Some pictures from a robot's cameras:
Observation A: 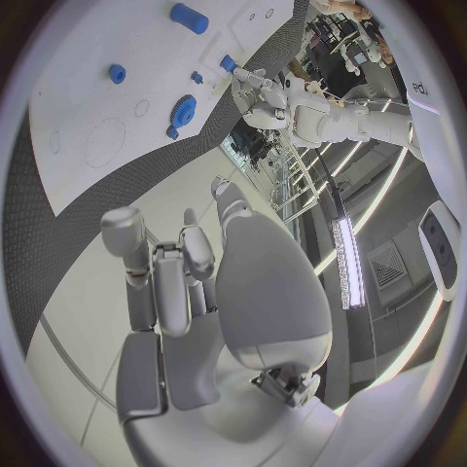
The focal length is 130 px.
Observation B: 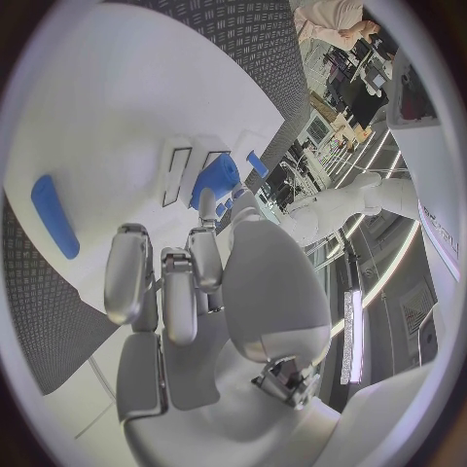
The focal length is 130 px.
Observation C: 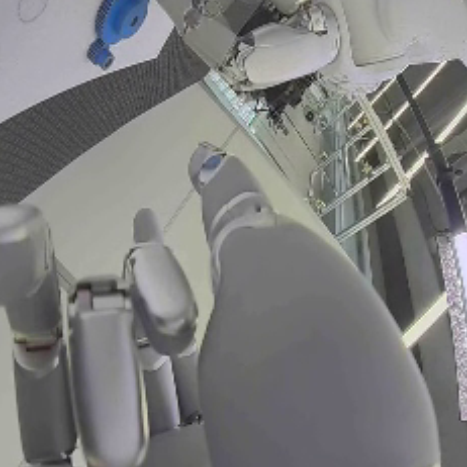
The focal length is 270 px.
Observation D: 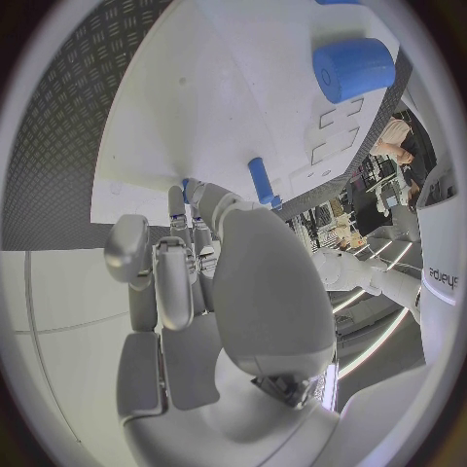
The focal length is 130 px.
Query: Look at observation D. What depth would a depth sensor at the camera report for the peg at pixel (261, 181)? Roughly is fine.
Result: 12 centimeters
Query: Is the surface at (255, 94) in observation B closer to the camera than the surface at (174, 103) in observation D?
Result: No
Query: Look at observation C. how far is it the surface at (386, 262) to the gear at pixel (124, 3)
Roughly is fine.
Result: 260 centimeters
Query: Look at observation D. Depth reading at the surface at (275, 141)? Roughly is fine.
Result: 12 centimeters
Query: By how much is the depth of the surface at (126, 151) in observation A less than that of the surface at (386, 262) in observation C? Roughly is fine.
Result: 212 centimeters
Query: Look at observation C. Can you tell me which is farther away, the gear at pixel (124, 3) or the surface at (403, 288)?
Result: The surface at (403, 288)
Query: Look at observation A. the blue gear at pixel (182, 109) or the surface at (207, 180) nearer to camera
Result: The blue gear at pixel (182, 109)
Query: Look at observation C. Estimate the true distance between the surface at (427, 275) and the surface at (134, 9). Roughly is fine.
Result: 246 centimeters
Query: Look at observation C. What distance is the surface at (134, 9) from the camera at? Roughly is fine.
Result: 21 centimeters
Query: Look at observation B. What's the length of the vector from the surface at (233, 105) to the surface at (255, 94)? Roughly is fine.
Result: 4 centimeters
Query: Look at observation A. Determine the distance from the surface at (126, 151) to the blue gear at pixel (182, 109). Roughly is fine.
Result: 12 centimeters
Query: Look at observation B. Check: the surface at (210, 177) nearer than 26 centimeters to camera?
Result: Yes
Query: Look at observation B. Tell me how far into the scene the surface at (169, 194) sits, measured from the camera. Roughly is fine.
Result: 12 centimeters
